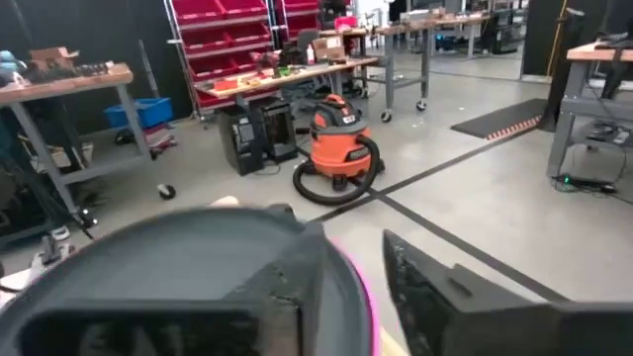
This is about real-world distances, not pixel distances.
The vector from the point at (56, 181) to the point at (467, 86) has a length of 14.8 feet.
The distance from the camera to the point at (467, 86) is 14.1 feet.
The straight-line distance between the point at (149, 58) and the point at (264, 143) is 7.4 feet.
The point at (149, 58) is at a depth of 12.8 feet.
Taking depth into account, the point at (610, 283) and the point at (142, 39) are 15.3 feet apart.
